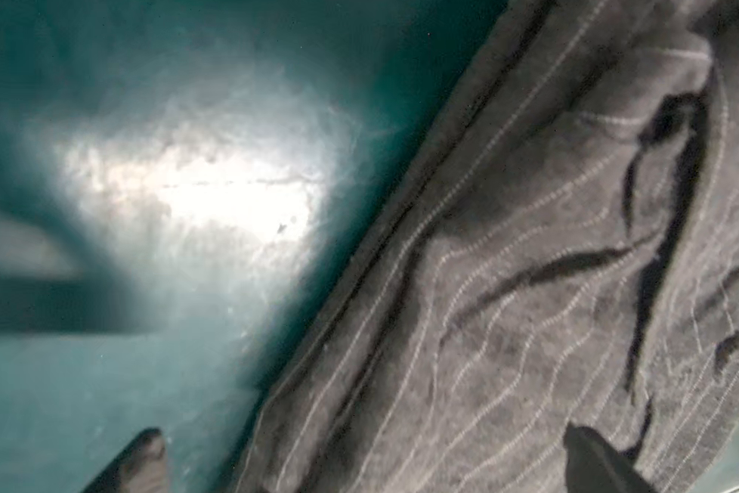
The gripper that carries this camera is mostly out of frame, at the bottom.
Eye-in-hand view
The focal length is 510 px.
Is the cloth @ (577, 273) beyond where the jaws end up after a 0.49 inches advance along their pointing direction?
yes
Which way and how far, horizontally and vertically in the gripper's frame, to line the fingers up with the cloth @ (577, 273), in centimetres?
right 4.7, then up 2.0
